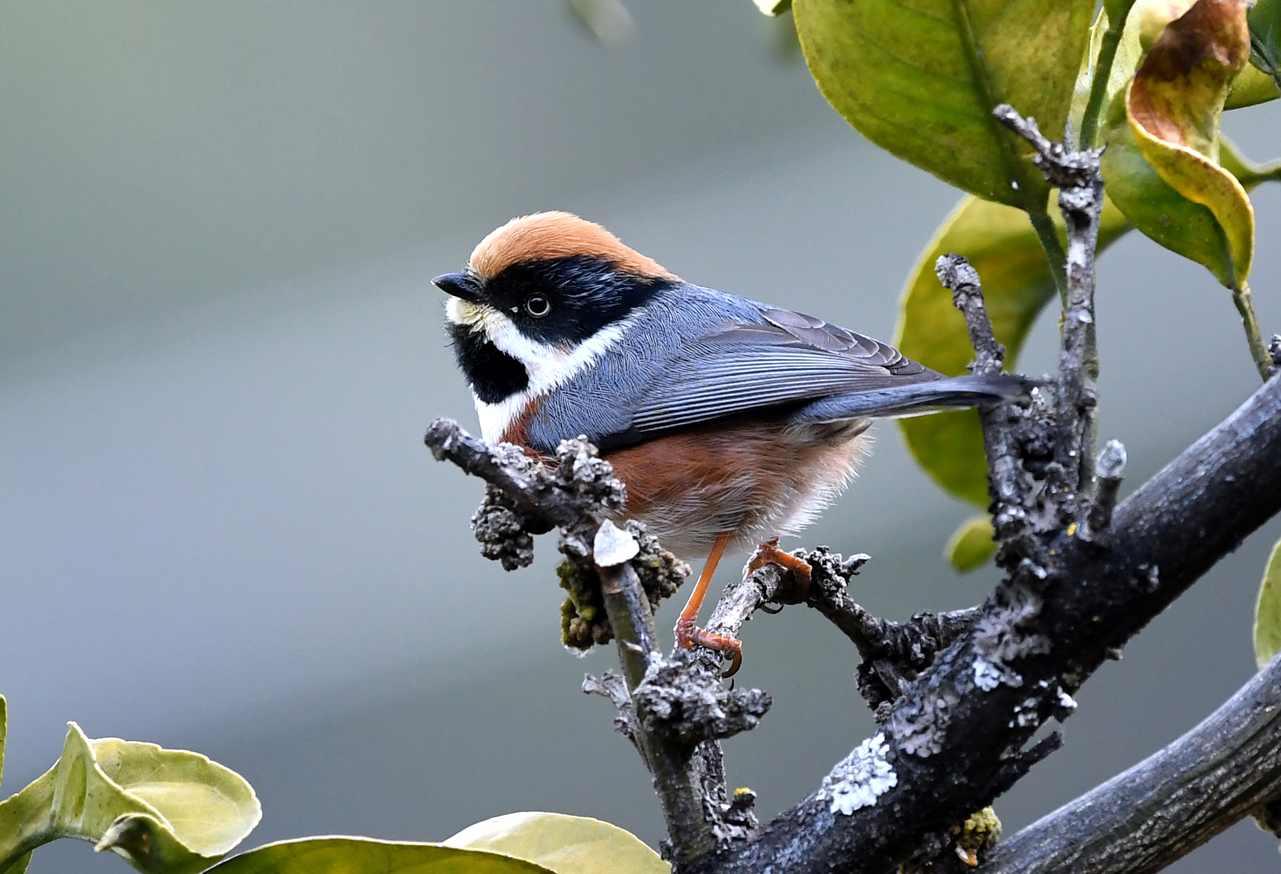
real distance the glossy green leaf at 371,860 to the lichen-covered branch at 628,600 ... 58 millimetres
real distance the thin twig at 1081,296 to the spot at pixel 955,714 ... 70 millimetres
real distance the spot at pixel 922,334 to the spot at pixel 1028,84 ... 114 millimetres
the lichen-covered branch at 628,600 camera distance ... 292 millimetres
far object the glossy green leaf at 371,860 vs the spot at pixel 922,334 ... The spot at pixel 922,334
the thin twig at 1081,296 observed depth ... 288 millimetres
